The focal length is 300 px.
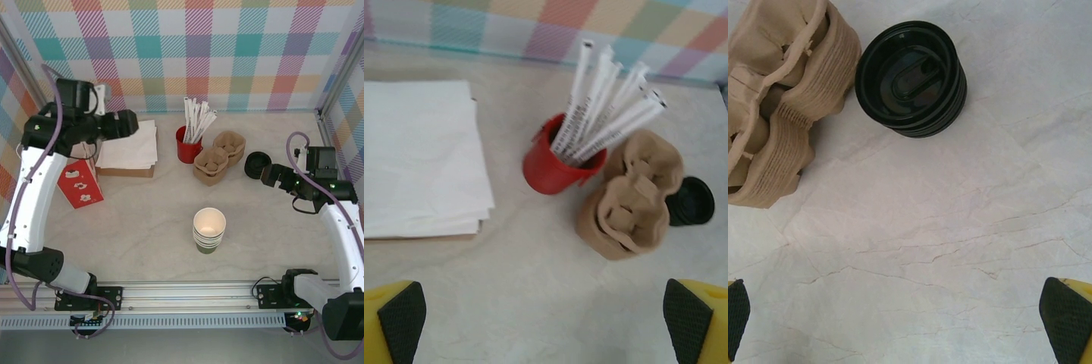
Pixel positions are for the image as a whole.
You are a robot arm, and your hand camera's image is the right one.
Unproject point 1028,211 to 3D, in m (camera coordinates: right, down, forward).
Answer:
(0.102, 0.026, 0.267)

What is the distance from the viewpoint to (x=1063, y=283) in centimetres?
8.6

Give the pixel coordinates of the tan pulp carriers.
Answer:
(764,105)

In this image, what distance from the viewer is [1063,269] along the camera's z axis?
25.2 cm

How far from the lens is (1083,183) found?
0.845 feet

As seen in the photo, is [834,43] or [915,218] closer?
[834,43]

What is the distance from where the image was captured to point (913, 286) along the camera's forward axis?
0.938 ft

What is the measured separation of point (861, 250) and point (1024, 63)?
0.243 metres

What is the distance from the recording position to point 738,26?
27.6 cm

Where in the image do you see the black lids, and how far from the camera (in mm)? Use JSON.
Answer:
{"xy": [911, 78], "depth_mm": 260}

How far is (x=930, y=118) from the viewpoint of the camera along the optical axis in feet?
0.790

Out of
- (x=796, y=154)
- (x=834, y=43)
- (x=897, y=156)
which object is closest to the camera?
(x=834, y=43)

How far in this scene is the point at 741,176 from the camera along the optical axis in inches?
10.11

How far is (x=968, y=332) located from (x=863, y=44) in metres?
0.325

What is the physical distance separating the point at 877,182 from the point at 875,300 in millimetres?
120

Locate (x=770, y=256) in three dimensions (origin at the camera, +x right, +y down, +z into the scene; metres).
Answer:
(-0.165, 0.089, 0.341)

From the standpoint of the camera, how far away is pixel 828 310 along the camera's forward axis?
1.012 ft

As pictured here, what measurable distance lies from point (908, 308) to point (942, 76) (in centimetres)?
21.4
